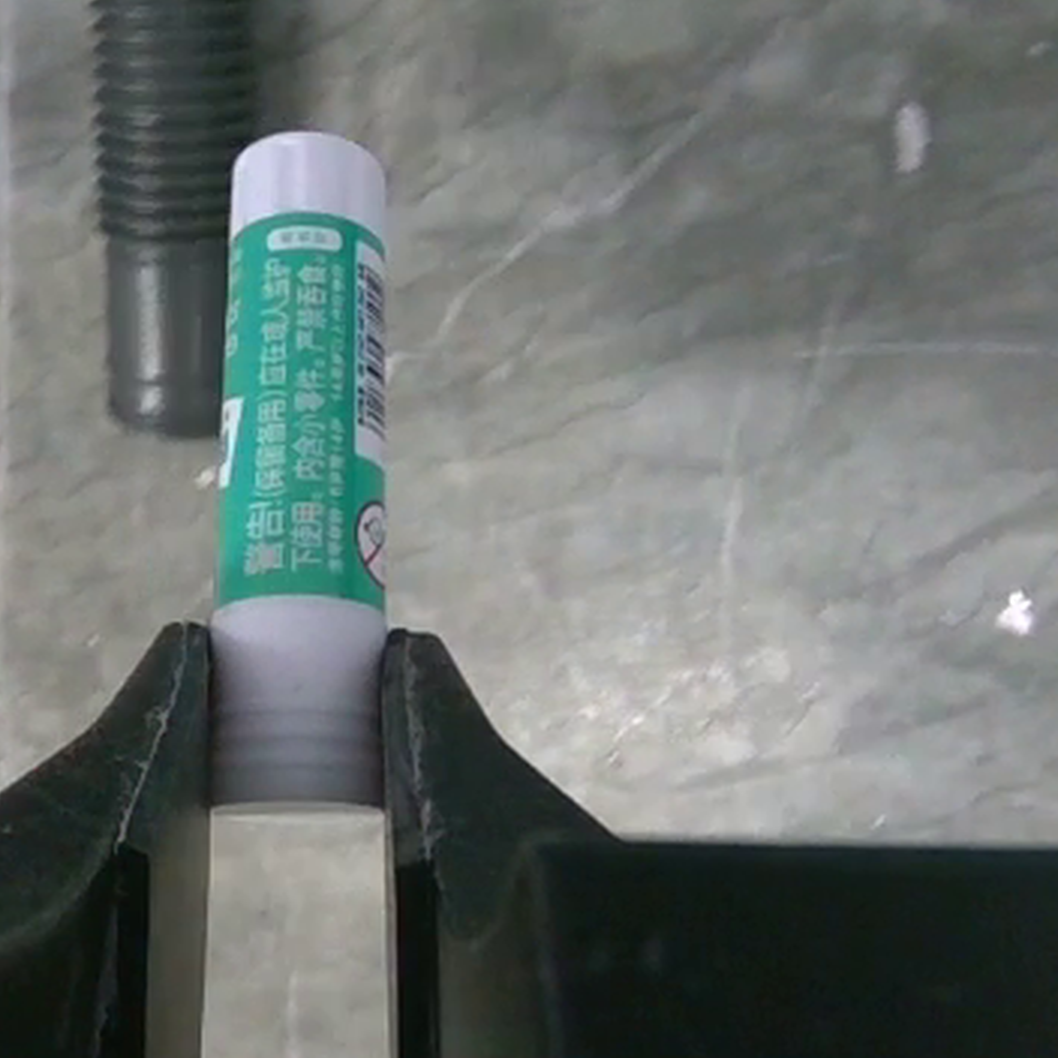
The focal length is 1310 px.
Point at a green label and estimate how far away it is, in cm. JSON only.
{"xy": [305, 524], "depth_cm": 14.1}
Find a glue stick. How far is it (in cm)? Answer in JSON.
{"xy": [296, 620], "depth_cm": 13.7}
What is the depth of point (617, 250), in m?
0.193
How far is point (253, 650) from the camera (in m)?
0.137
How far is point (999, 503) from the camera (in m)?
0.179
